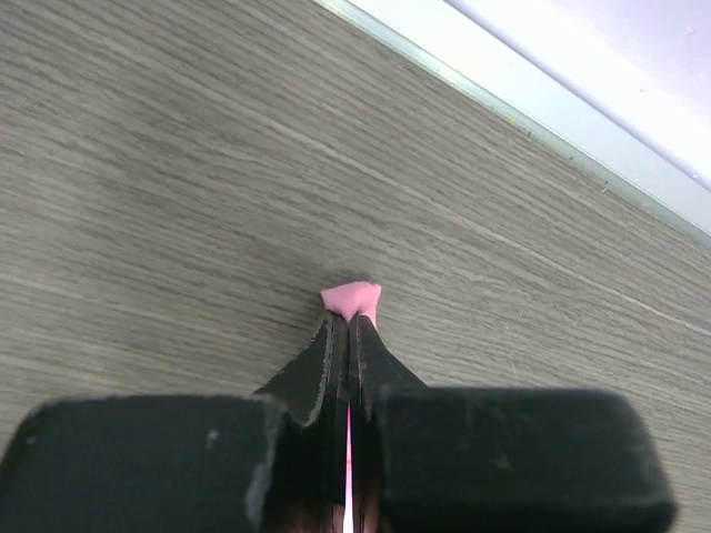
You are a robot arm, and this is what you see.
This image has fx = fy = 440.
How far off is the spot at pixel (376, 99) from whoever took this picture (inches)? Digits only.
5.8
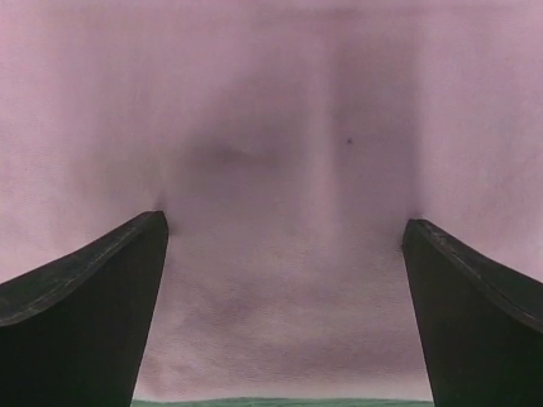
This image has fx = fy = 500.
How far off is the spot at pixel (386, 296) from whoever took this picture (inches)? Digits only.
6.2
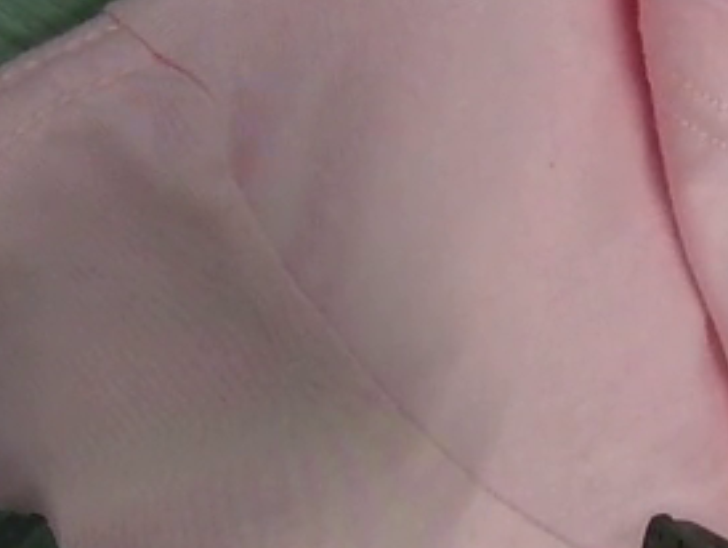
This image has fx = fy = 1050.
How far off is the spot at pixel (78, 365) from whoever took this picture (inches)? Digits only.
5.8
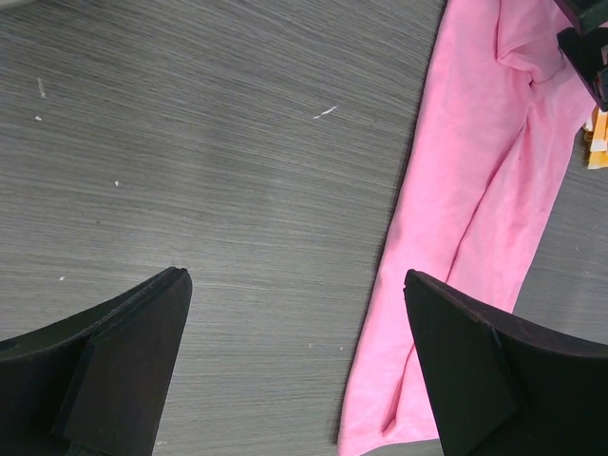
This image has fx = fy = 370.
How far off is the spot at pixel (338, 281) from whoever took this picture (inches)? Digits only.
13.1
